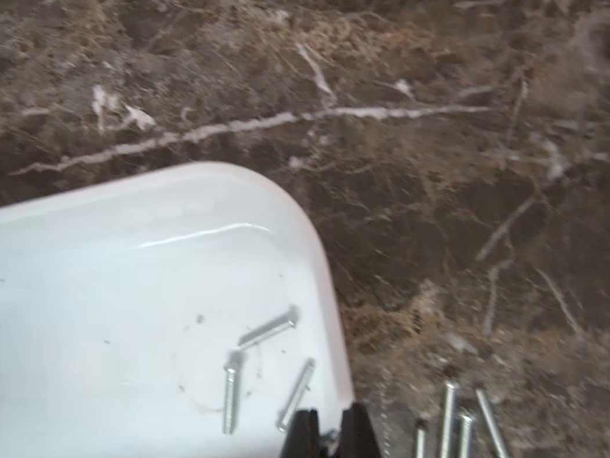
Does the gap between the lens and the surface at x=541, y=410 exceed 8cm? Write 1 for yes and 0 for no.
1
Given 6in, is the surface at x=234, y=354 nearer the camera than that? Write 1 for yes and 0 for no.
0
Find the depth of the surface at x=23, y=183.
Around 24.0cm.
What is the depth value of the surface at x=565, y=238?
Around 19.7cm.
